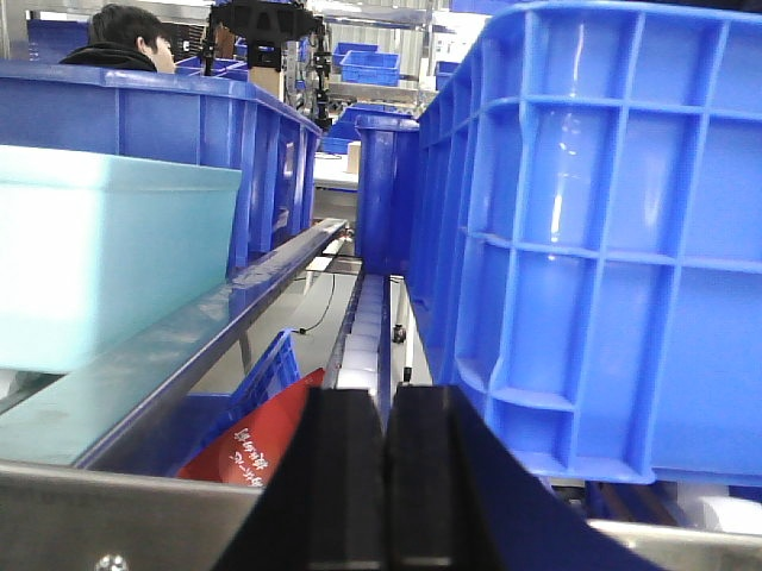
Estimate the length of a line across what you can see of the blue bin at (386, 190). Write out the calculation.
Actual size ≈ 17.6 cm
Opposite edges: (385, 274), (388, 118)
Size in pixels = √((388 - 385)² + (274 - 118)²) = 156 px
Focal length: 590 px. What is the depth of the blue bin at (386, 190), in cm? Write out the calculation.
Depth = focal length · actual size / size in pixels = 590 · 17.6 / 156 = 66.6 cm
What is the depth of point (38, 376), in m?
0.285
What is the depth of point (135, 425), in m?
0.233
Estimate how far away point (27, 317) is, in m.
0.278
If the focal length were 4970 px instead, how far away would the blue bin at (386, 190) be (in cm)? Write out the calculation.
Depth = focal length · actual size / size in pixels = 4970 · 17.6 / 156 = 560.7 cm
